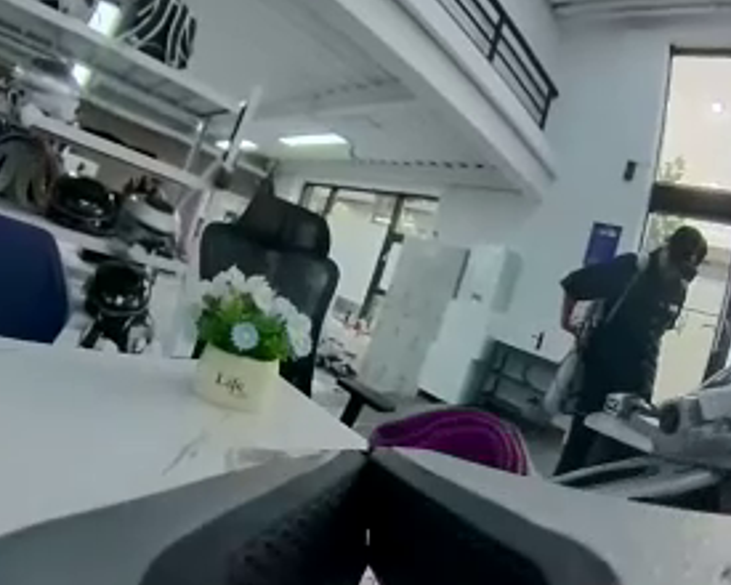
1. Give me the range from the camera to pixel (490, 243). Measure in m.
about 4.247 m
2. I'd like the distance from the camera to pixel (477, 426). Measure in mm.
about 183 mm
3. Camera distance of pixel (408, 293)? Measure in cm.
about 441.0 cm
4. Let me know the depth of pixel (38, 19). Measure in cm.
about 120.6 cm
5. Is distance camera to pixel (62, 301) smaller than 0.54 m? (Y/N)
N
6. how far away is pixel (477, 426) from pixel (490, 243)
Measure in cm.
about 431.1 cm
